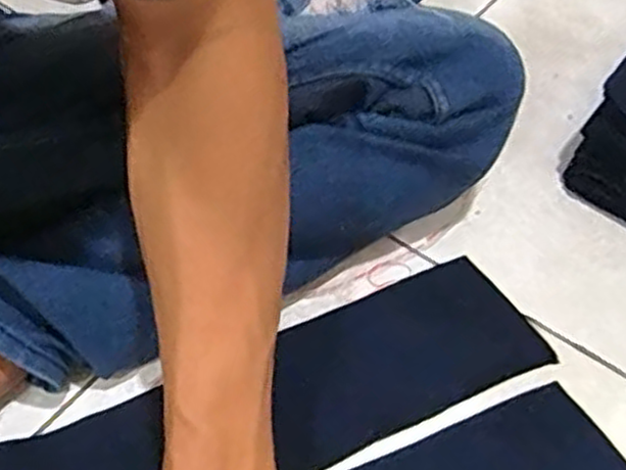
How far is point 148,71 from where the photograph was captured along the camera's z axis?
32.2cm

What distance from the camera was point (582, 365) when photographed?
1.548 feet

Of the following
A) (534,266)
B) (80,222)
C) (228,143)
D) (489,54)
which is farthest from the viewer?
(534,266)

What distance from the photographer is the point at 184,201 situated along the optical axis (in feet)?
1.060

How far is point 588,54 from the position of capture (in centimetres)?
66.3

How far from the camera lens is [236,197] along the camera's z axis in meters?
0.330

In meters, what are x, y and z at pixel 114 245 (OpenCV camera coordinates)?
(-0.113, 0.006, 0.415)

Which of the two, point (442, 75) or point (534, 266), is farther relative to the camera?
point (534, 266)

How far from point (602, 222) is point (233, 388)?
0.327 meters

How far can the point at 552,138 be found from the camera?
0.598 meters

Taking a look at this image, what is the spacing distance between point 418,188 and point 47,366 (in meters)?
0.238

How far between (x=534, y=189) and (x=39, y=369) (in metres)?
0.365

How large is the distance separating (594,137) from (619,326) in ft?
0.440

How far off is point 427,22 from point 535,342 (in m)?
0.204

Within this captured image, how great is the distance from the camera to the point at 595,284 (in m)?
0.514

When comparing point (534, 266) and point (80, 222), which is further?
point (534, 266)

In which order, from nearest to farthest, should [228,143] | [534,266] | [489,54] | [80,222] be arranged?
[228,143], [80,222], [489,54], [534,266]

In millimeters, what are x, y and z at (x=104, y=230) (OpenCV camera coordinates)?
(-119, -3, 414)

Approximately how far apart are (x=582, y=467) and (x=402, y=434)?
9.8cm

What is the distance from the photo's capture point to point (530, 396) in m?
0.452

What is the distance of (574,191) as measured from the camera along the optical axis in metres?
0.570

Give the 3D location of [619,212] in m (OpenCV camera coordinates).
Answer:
(0.209, -0.015, 0.554)

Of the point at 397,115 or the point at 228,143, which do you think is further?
the point at 397,115
